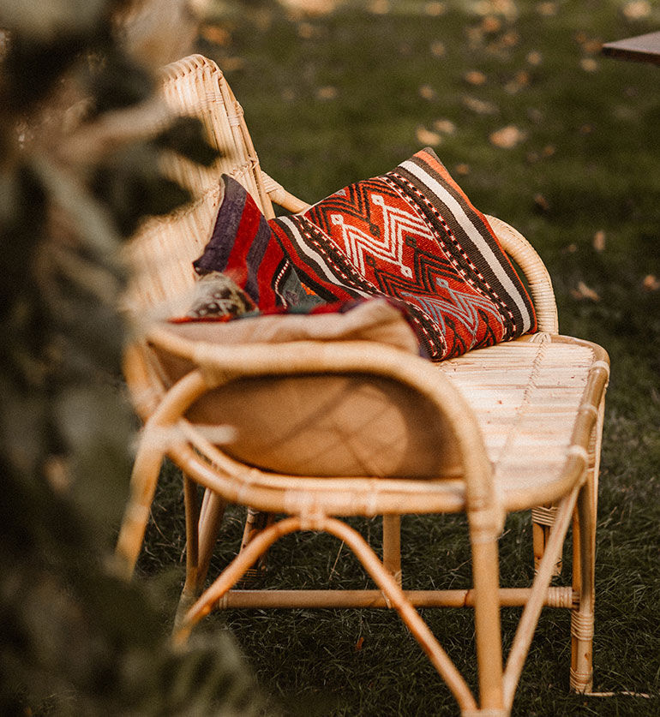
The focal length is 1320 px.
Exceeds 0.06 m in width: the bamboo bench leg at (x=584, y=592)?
no

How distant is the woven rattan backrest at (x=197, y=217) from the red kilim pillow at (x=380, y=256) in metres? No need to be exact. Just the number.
0.3

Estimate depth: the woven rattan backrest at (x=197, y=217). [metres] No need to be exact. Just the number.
1.9

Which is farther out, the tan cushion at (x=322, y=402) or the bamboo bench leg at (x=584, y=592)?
bamboo bench leg

